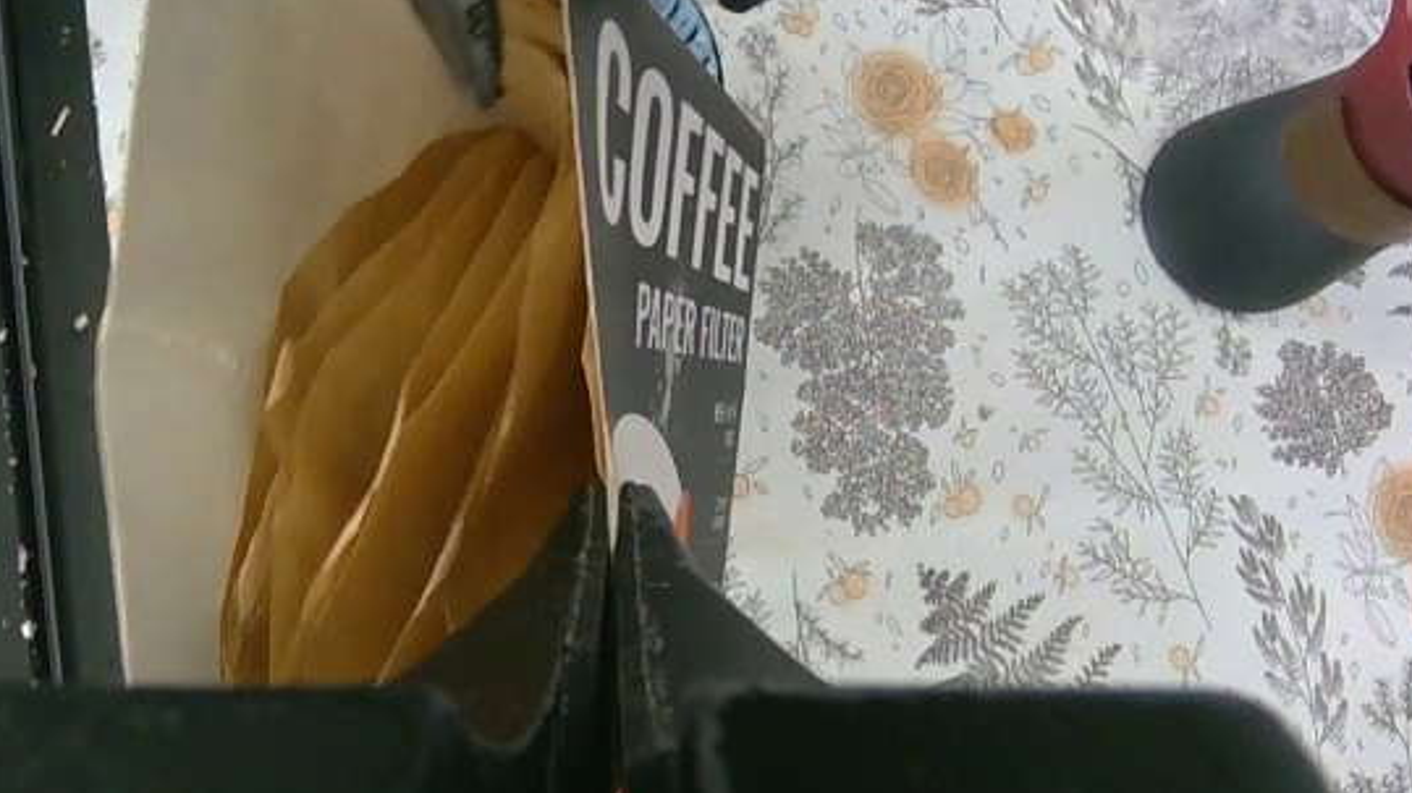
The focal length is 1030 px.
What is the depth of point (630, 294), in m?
0.151
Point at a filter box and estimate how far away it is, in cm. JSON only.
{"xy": [677, 263], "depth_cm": 17.6}
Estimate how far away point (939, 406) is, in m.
0.427
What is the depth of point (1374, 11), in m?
0.479
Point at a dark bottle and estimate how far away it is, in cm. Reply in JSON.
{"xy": [1279, 187], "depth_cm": 37.9}
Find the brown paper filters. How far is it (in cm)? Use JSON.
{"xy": [428, 396], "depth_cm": 14.5}
